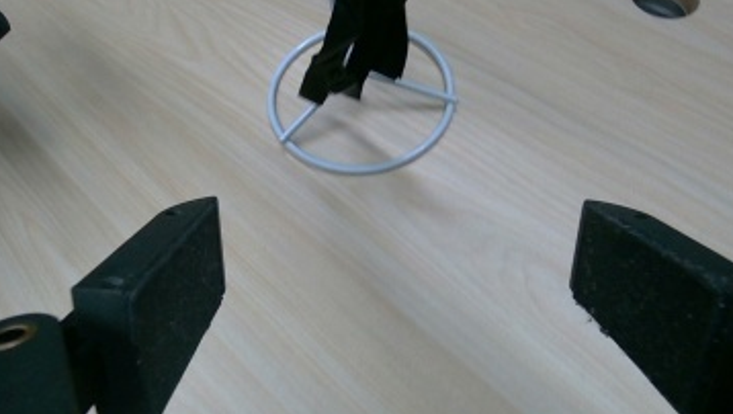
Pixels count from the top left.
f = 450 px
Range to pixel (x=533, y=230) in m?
0.273 meters.

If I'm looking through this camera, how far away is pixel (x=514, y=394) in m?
Maybe 0.236 meters.

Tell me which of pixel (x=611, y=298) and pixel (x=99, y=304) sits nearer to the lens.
Pixel (x=99, y=304) is closer.

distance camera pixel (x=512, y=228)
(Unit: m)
Maybe 0.274 meters.

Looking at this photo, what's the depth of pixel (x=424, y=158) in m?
I'd estimate 0.298 meters.

